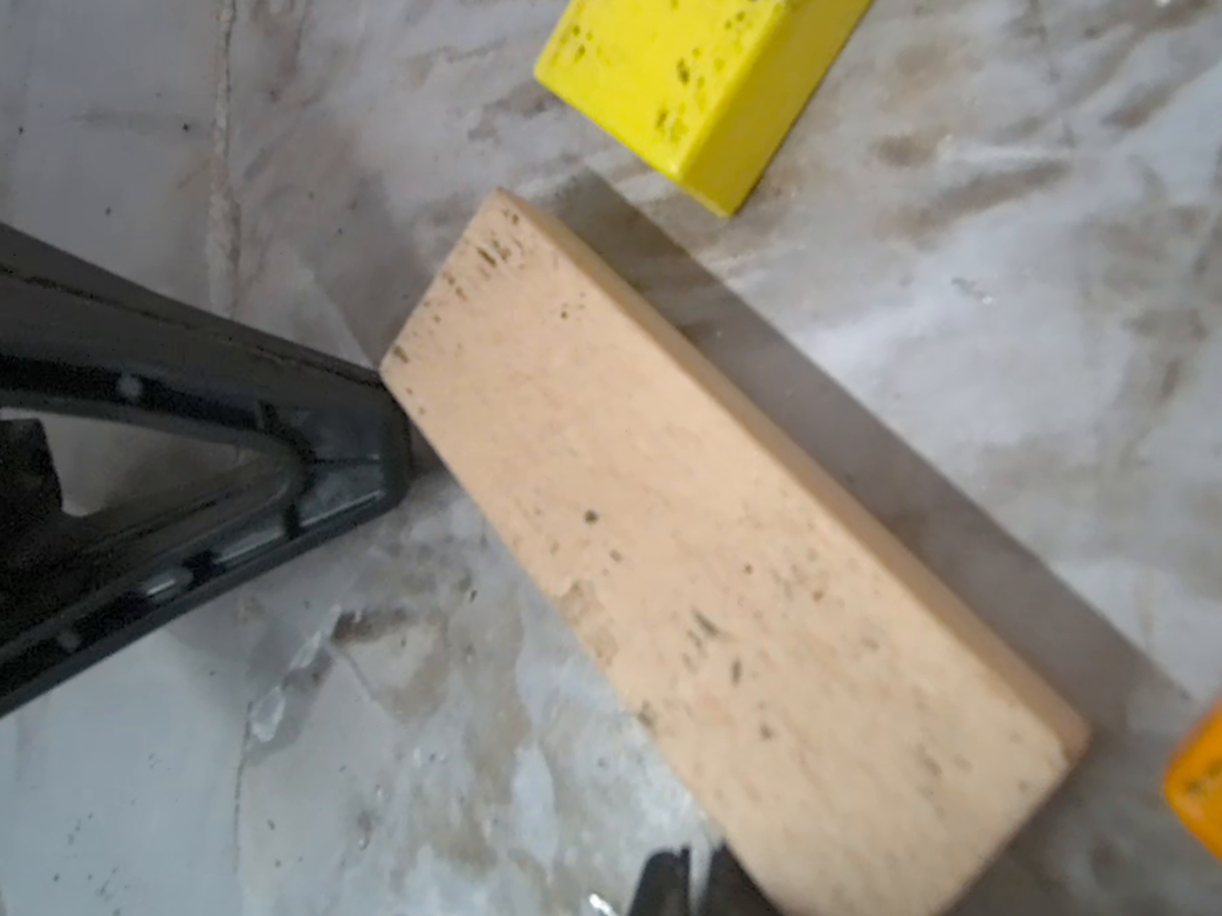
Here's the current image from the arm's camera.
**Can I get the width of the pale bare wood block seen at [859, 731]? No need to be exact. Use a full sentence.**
To fit around the pale bare wood block seen at [859, 731], the fingers should spread 0.03 meters.

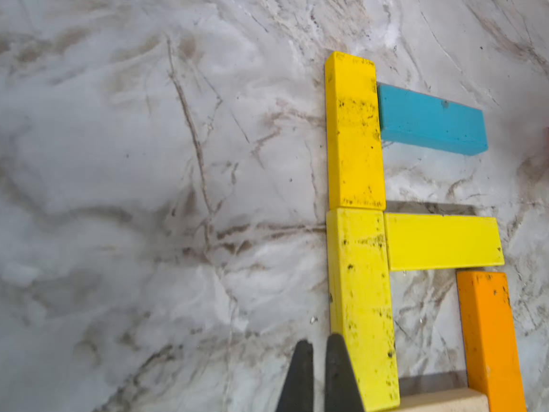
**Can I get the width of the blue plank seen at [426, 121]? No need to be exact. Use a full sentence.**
To fit around the blue plank seen at [426, 121], the fingers should spread 0.03 meters.

